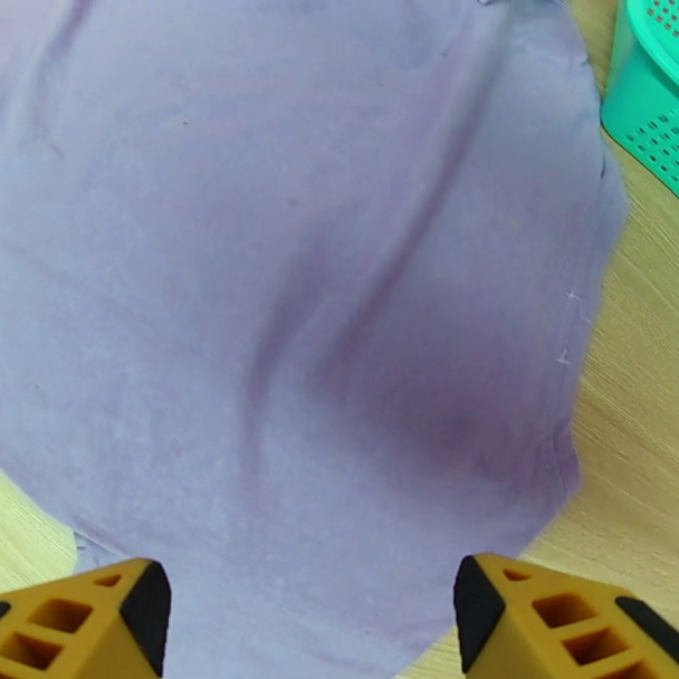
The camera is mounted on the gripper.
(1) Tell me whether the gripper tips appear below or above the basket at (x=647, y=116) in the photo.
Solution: below
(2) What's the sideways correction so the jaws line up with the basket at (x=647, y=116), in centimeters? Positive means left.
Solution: -19.4
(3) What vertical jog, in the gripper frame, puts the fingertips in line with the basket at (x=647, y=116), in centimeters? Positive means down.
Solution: -12.1
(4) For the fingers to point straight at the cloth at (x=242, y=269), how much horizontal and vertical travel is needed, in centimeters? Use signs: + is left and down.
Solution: +3.1, -1.8
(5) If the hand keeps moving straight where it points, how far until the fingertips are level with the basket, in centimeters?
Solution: 16.5
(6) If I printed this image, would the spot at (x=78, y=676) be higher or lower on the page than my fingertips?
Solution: lower
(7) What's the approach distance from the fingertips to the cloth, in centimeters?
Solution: 15.7
